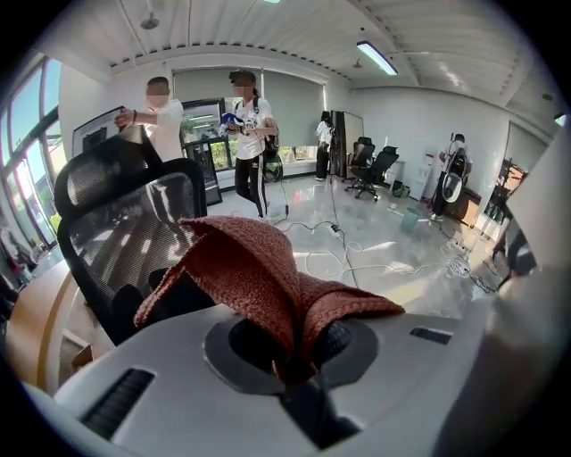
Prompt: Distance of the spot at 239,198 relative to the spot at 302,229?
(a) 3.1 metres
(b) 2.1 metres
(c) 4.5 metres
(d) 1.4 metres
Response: d

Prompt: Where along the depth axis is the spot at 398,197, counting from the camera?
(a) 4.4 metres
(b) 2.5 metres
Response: b

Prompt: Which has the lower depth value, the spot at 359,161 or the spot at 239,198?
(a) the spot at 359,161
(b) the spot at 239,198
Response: b

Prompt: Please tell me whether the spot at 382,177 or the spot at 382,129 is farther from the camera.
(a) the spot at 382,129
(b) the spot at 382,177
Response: a

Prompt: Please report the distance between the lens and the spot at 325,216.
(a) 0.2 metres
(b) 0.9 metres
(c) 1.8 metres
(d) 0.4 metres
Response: c

